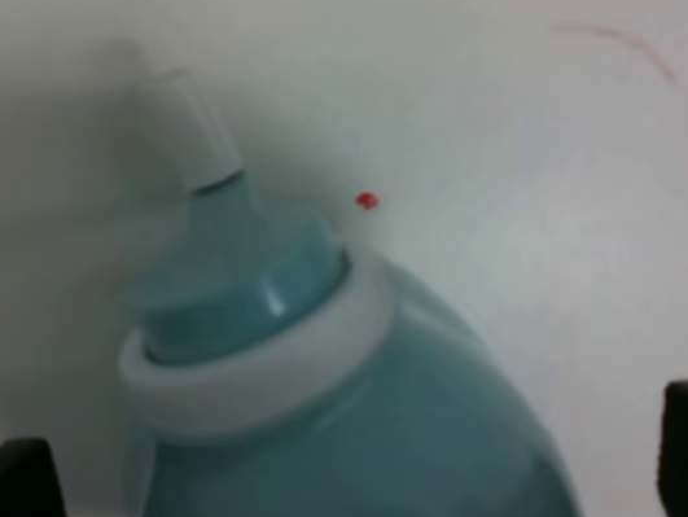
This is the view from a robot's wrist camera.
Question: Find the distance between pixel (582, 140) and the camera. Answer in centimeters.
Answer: Approximately 16.2 centimeters

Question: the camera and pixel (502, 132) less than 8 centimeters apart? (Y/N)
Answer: N

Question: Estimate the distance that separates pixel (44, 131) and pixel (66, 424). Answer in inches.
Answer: Approximately 2.3 inches

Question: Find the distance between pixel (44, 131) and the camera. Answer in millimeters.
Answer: Approximately 149 millimeters

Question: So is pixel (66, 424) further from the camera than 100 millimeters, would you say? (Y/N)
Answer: Y

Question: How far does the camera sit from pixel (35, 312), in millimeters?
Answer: Approximately 157 millimeters

